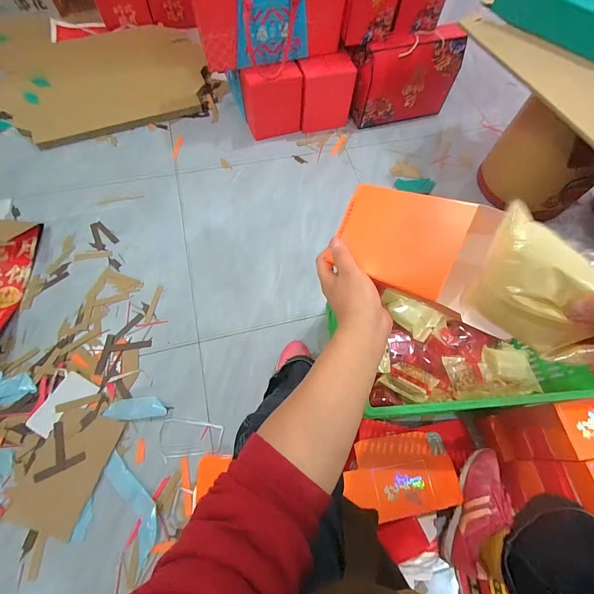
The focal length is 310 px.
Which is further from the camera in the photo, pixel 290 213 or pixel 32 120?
pixel 32 120

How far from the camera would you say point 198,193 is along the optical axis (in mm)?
1070

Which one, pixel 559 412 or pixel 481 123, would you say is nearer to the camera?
pixel 559 412

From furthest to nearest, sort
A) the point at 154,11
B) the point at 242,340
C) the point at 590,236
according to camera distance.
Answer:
the point at 154,11 → the point at 590,236 → the point at 242,340

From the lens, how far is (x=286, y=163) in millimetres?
1124

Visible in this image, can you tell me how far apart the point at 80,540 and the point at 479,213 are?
0.921m

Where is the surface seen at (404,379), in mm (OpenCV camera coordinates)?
(238, 184, 695)

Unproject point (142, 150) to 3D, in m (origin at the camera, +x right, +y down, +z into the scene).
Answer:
(-0.565, -0.535, 1.144)

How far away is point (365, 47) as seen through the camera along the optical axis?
1004 millimetres

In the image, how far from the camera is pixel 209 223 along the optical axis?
1.017m

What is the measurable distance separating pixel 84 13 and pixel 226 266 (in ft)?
5.452

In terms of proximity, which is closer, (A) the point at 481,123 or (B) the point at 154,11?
(A) the point at 481,123

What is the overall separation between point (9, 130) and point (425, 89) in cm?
152.0

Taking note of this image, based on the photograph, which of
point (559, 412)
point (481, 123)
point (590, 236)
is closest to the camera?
point (559, 412)

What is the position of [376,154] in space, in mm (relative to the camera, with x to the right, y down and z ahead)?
(290, -519, 1143)

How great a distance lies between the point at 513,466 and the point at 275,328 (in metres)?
0.624

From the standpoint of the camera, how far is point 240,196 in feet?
3.560

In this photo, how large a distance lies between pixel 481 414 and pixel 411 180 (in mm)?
733

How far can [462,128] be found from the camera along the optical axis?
122.9cm

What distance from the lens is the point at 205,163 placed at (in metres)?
1.133

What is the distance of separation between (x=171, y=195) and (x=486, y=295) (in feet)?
3.391

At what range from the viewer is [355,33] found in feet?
3.195

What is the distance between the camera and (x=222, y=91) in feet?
4.076
